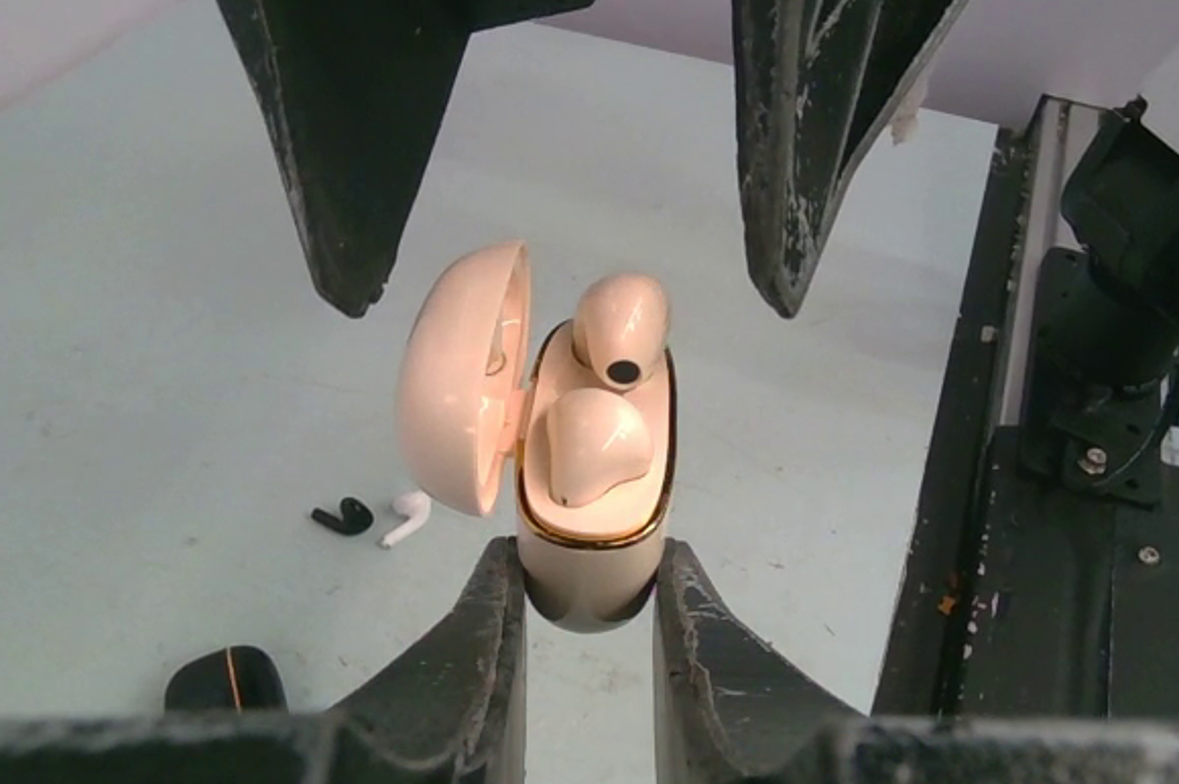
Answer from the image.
### Does the white earbud at pixel (397, 535) or the beige charging case sit farther from the camera?
The white earbud.

### Grasp planning: width of the beige earbud at pixel (594, 427)?
0.014 meters.

